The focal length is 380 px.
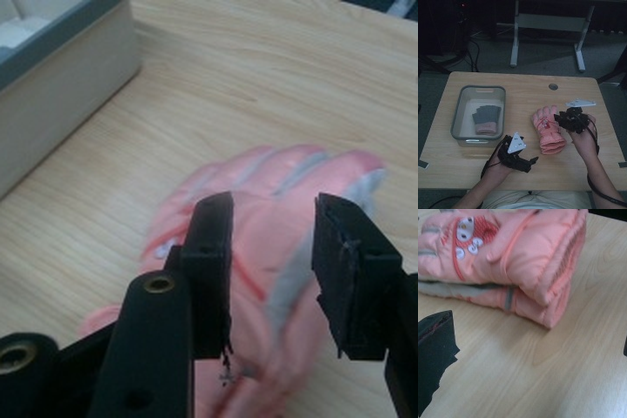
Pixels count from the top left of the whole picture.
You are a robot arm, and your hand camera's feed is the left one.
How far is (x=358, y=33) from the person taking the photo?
0.376 meters

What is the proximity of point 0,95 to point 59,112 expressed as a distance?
0.055m

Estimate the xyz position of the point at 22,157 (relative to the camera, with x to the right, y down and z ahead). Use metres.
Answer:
(-0.135, -0.037, 0.285)

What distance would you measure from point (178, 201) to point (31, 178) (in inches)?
5.99

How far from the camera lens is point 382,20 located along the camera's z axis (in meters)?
0.387

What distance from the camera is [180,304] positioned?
6.6cm

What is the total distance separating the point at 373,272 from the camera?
0.073 m

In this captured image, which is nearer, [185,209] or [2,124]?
[185,209]

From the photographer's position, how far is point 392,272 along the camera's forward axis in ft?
0.239

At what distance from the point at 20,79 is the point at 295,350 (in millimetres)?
230

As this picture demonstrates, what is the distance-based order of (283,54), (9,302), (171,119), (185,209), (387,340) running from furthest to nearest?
1. (283,54)
2. (171,119)
3. (9,302)
4. (185,209)
5. (387,340)

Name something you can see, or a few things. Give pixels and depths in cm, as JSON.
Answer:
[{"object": "pink gloves", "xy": [277, 262], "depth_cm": 15.0}]

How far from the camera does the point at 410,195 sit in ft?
0.868

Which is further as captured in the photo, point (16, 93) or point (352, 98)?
point (352, 98)

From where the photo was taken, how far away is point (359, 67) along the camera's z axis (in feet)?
1.141

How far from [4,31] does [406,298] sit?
463 mm

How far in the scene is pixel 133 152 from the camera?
30.7 centimetres

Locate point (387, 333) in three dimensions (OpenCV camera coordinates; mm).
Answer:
(37, 26, 76)
